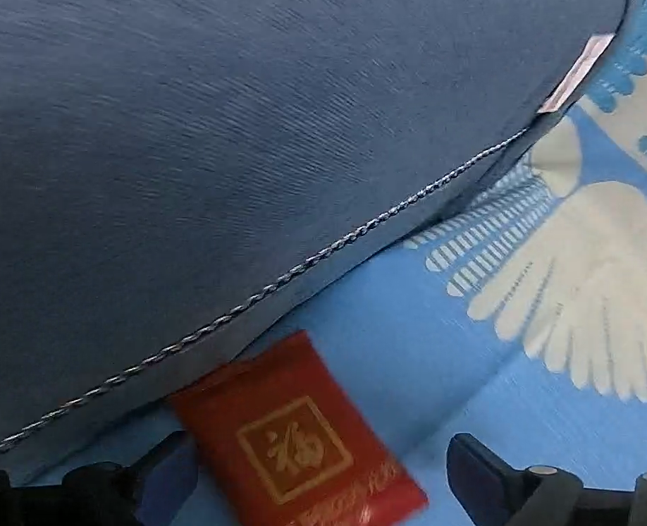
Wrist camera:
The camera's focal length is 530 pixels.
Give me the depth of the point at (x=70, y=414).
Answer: 12.4 cm
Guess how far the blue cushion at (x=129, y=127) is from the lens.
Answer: 7.5 cm
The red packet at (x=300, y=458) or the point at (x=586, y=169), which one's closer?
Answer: the red packet at (x=300, y=458)
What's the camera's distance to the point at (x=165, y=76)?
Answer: 7.5 cm
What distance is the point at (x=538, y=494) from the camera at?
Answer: 8.4 cm
